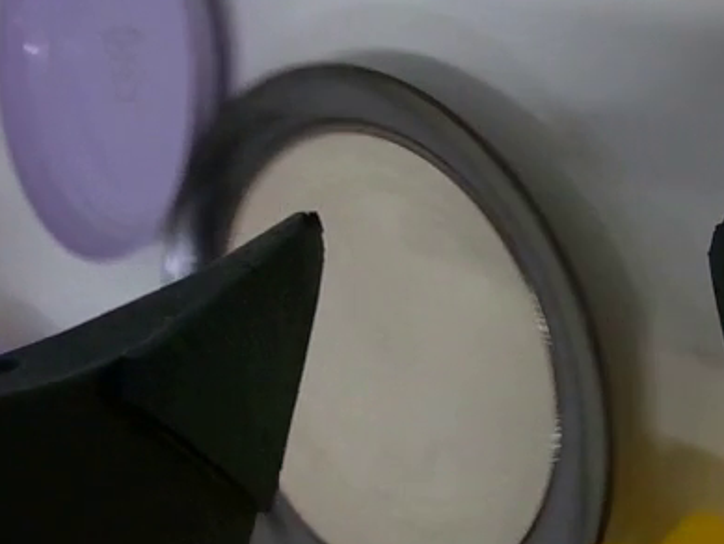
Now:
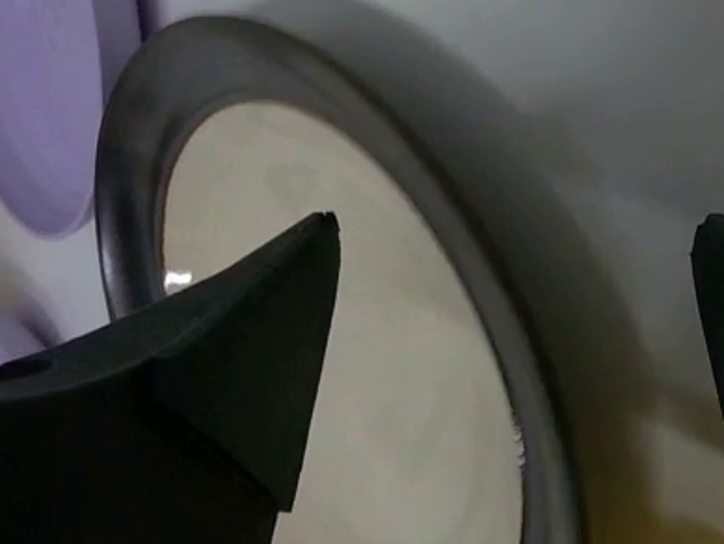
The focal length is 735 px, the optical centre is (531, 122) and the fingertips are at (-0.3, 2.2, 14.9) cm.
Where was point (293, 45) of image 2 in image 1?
[385, 82]
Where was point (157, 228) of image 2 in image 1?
[226, 241]
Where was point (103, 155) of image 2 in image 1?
[190, 179]
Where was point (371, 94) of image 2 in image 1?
[462, 117]
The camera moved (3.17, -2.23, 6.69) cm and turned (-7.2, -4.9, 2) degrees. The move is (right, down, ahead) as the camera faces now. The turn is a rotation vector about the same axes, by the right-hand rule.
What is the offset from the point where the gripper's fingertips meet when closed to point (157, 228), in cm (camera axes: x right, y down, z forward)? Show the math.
In image 1: (226, 241)
Lens distortion: small
Corrected for the turn = (226, 241) rotated by (7.2, 4.9, -2) degrees = (303, 154)
Parallax in x = 303 - 157 = 146 px
Pixels from centre = 303 - 531 = -228 px
Depth = (focal length · move right - pixels from centre · move ahead) / parallax = (735 · 3.17 - (-228) · 6.69) / 146 = (2329.95 - (-1525.32)) / 146 = 3855.27 / 146 = 26.4 cm
Right of the camera ≈ -13.6 cm
Down from the camera ≈ 3.8 cm
From the fingertips = (right, down, depth) - fingertips = (-13.6, 3.8, 26.4) - (-0.3, 2.2, 14.9) = (-13.3, 1.6, 11.5) cm
Between the fingers? no
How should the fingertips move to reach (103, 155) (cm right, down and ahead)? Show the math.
In image 1: (190, 179)
Lens distortion: small
Corrected for the turn = (190, 179) rotated by (7.2, 4.9, -2) degrees = (265, 96)
Parallax in x = 265 - 103 = 162 px
Pixels from centre = 265 - 531 = -266 px
Depth = (focal length · move right - pixels from centre · move ahead) / parallax = (735 · 3.17 - (-266) · 6.69) / 162 = (2329.95 - (-1779.54)) / 162 = 4109.49 / 162 = 25.4 cm
Right of the camera ≈ -15.0 cm
Down from the camera ≈ 1.1 cm
From the fingertips = (right, down, depth) - fingertips = (-15.0, 1.1, 25.4) - (-0.3, 2.2, 14.9) = (-14.7, -1.1, 10.5) cm
Between the fingers? no
